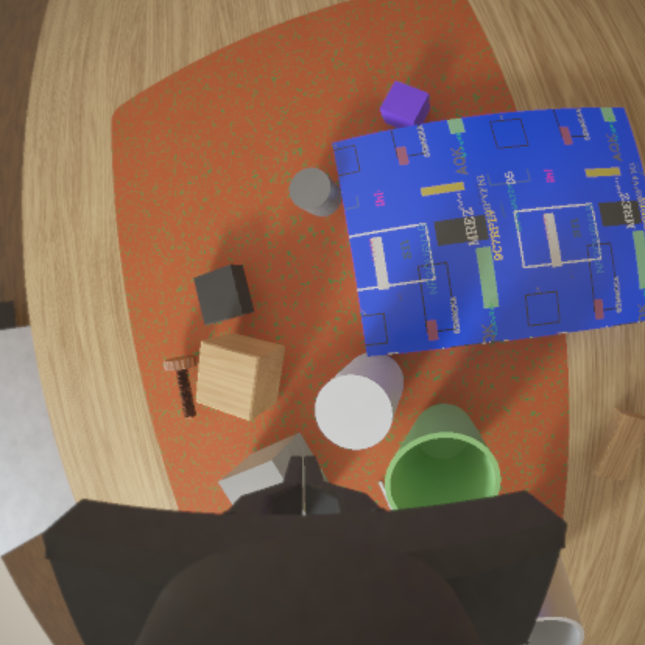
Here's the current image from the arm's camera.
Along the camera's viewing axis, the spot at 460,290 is 22.9 cm out.
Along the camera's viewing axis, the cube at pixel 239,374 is 25.1 cm out.
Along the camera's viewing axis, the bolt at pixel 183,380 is 30.2 cm out.
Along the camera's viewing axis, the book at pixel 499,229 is 21.7 cm out.
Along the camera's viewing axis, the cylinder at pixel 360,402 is 20.4 cm out.
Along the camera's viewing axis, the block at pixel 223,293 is 28.0 cm out.
